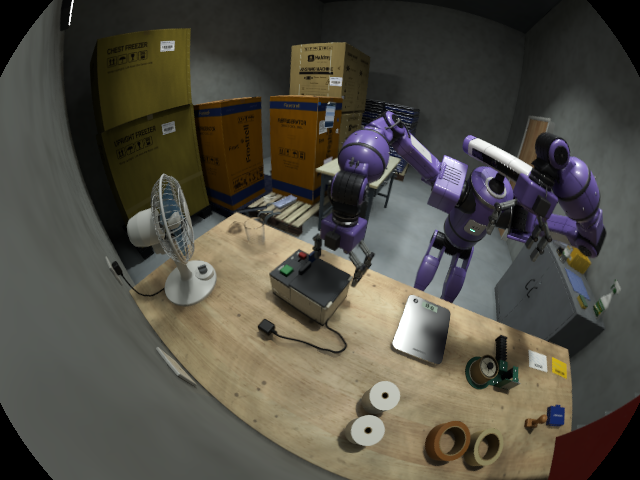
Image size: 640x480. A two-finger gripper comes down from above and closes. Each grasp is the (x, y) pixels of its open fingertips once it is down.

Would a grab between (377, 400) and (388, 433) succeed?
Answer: No

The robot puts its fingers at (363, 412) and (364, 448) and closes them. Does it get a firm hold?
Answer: Yes

